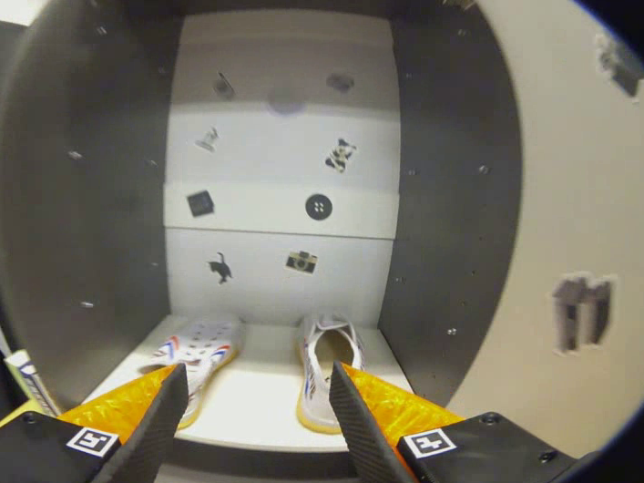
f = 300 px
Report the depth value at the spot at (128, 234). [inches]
From the viewpoint of this photo, the spot at (128, 234) is 12.3 inches away.
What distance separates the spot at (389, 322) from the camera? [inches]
The camera is separated from the spot at (389, 322) by 17.3 inches.
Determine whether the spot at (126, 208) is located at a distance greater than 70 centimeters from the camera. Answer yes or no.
No
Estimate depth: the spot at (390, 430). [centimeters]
Seen from the camera, the spot at (390, 430) lies at a depth of 8.4 centimeters.
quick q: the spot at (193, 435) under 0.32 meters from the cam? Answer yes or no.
Yes
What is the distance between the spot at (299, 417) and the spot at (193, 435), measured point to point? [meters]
The spot at (299, 417) and the spot at (193, 435) are 0.104 meters apart.
